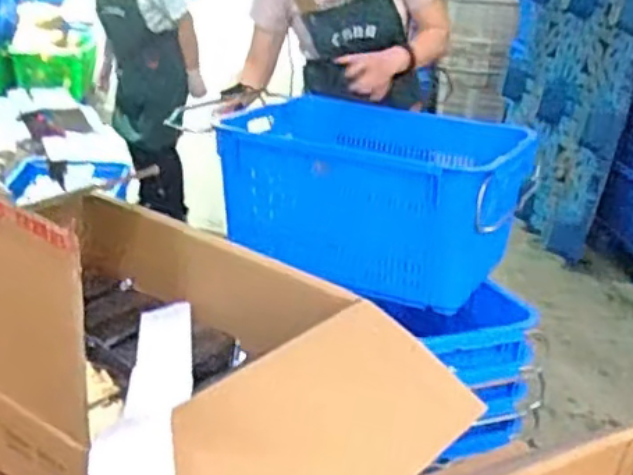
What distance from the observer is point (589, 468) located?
1239 mm

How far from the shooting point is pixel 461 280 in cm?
170.4

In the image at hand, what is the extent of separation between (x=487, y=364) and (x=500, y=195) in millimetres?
355

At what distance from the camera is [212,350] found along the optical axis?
3.504ft

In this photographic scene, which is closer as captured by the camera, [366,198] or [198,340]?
[198,340]

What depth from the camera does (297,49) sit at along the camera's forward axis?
240.3 centimetres

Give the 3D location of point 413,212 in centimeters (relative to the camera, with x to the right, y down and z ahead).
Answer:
(19.8, -5.1, 162.3)

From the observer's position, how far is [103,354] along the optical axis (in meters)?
0.980

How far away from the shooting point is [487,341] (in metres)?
1.593

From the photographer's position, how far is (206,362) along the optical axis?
1008mm

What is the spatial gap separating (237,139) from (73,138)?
1.250 metres

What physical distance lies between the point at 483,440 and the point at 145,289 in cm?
85.8

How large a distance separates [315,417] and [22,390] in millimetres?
262

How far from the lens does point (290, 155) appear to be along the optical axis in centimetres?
172.8

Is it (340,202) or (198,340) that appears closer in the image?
(198,340)

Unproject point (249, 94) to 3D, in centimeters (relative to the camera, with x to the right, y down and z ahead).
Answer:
(-18.3, -39.6, 225.9)

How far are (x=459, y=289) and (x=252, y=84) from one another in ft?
3.057

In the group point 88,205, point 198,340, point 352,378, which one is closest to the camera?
point 352,378

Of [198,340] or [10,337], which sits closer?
[10,337]

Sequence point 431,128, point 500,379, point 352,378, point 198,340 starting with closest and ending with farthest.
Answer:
point 352,378 → point 198,340 → point 500,379 → point 431,128

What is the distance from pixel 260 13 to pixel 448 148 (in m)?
0.707

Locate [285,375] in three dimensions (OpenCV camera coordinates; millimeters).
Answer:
(-30, 136, 793)

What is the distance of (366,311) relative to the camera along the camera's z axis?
3.016 ft
